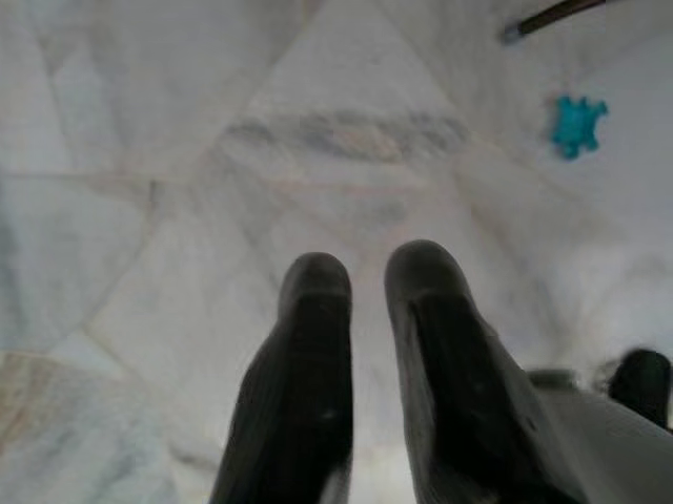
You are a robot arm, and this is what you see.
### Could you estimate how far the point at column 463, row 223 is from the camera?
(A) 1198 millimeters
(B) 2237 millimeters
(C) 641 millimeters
C

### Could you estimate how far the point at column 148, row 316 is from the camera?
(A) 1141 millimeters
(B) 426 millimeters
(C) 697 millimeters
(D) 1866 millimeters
C

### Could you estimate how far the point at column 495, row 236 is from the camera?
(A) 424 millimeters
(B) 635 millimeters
B

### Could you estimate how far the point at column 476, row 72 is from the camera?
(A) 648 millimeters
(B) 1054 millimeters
A

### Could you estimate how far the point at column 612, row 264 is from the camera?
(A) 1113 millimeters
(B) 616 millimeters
B

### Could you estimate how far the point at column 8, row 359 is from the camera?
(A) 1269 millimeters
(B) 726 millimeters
B

